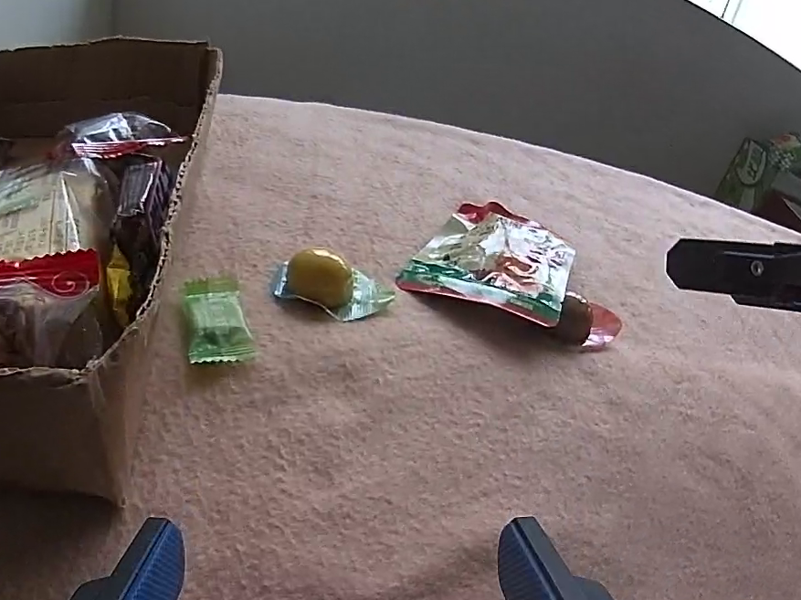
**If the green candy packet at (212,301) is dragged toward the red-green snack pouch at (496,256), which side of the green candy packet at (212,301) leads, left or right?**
right

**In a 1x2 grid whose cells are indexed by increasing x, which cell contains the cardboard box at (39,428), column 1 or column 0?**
column 0

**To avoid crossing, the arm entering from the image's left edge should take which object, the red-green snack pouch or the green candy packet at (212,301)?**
the green candy packet

